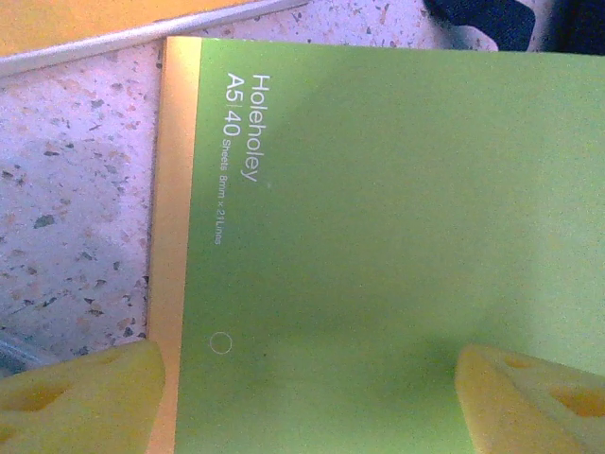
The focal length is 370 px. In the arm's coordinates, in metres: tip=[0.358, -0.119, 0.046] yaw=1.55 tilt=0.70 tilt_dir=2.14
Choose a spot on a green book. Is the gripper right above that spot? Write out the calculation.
Green book: pixel (372, 210)
Going straight down, the gripper lands at: (298, 355)
Error right in the image ≈ 0.019 m
Error up in the image ≈ 0.037 m
Image right, in the arm's axes = (cos(yaw), sin(yaw)) = (cos(1.55), sin(1.55)) = (0.021, 1.000)
Image up, in the arm's axes = (-sin(yaw), cos(yaw)) = (-1.000, 0.021)
Move = error right × image right + error up × image up = 0.019 × (0.021, 1.000) + 0.037 × (-1.000, 0.021) = (-0.037, 0.020) m
Target = tip + move = (0.358, -0.119) + (-0.037, 0.020) = (0.321, -0.099) m
Length of the move = √((-0.037)² + 0.020²) = 0.042 m
Lined up (within 0.02 m)? 0.042 ≥ 0.02, so no
